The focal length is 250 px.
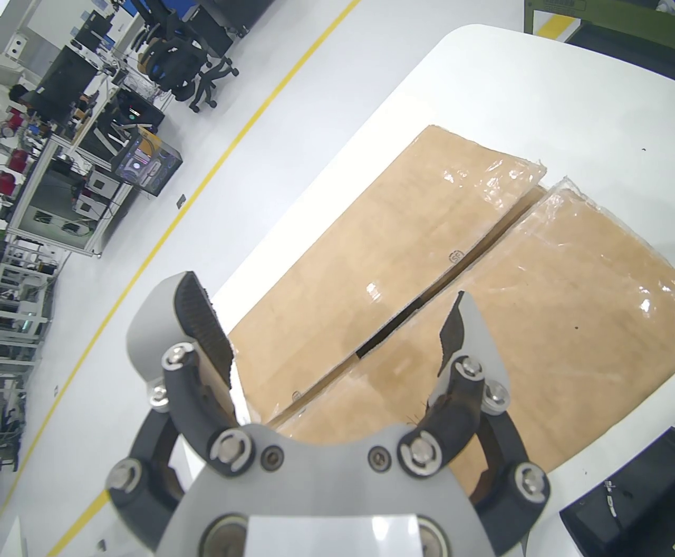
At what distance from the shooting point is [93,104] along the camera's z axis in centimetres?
213.1

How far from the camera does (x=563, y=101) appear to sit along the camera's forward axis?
0.317 metres

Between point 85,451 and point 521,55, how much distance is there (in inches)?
129.77

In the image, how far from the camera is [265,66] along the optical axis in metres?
2.038

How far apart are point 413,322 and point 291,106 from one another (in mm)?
1969

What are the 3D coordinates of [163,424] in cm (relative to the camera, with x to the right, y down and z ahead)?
(-5.1, 4.4, 7.4)

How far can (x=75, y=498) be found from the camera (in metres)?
1.816

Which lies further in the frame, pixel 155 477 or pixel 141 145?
pixel 141 145

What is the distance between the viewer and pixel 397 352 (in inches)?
7.33

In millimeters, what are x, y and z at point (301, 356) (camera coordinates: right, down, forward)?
(-24, 69, 230)

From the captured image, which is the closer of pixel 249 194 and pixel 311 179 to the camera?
pixel 311 179

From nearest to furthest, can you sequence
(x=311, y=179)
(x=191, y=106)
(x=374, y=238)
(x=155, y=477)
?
(x=155, y=477) → (x=374, y=238) → (x=311, y=179) → (x=191, y=106)

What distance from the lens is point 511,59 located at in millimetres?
369

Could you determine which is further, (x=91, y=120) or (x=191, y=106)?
(x=191, y=106)

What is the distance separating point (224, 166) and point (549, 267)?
216.1cm

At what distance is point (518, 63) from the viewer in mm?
361

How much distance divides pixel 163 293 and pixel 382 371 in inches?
6.08

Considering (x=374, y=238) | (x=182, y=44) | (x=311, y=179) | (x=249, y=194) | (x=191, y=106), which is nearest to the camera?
(x=374, y=238)

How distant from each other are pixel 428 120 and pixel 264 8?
3366 mm

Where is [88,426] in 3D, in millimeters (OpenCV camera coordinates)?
(-2020, 1232, 1953)

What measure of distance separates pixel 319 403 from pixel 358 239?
147 millimetres

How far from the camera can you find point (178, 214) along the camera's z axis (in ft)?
6.742

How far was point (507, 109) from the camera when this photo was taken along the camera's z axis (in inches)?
14.00
